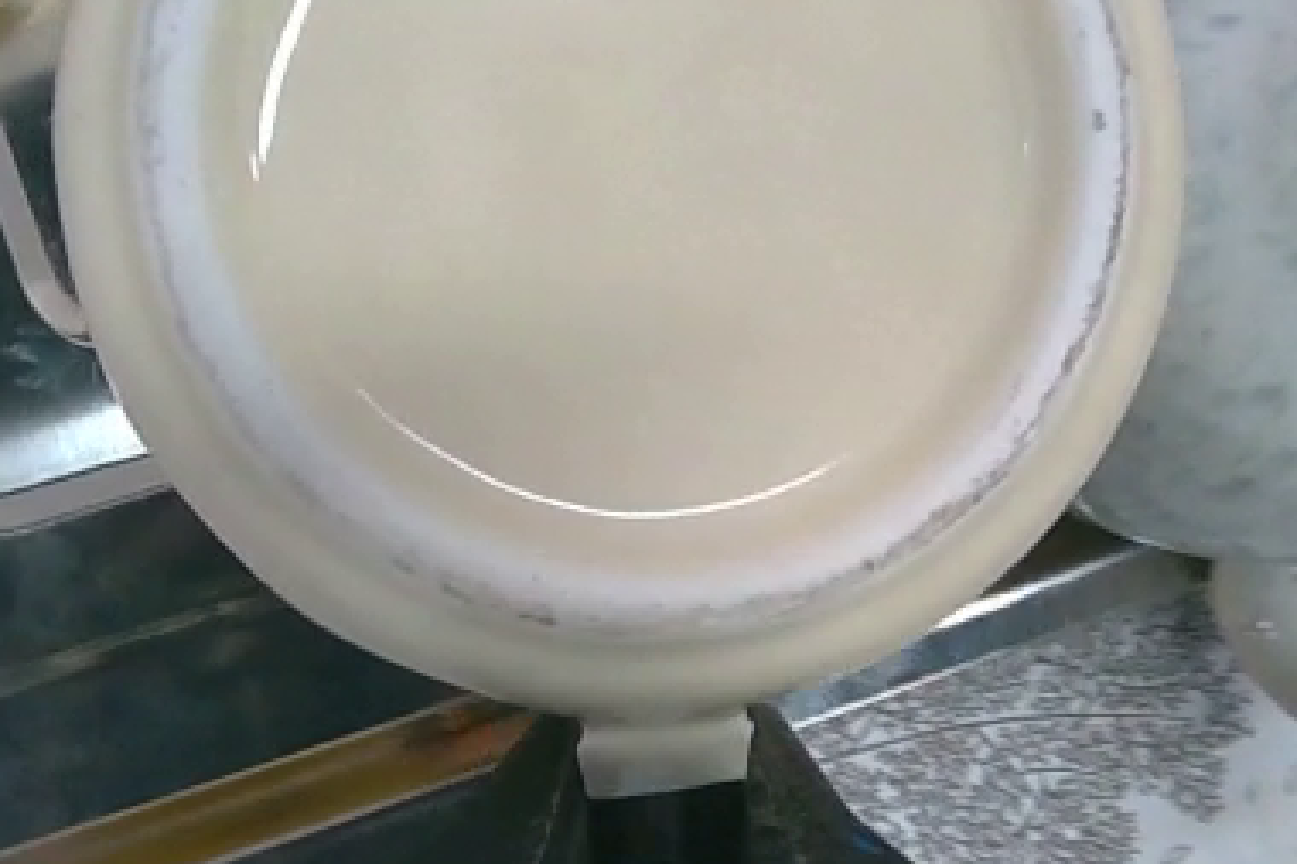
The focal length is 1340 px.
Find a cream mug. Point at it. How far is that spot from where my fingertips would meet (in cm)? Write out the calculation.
Where the fingertips would meet: at (670, 728), depth ≈ 14.9 cm
Cream mug: at (622, 158), depth ≈ 9.5 cm
Forward = object depth - fingertip depth = 9.5 - 14.9 = -5.4 cm
Right of the fingertips ≈ -0.3 cm
Down from the fingertips ≈ -4.7 cm
Straight-line distance = sqrt(forward^2 + right^2 + down^2) = sqrt((-5.4)^2 + (-0.3)^2 + (-4.7)^2) = 7.2 cm
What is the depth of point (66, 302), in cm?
18.9
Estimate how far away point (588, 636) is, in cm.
9.7
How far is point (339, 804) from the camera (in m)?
0.197
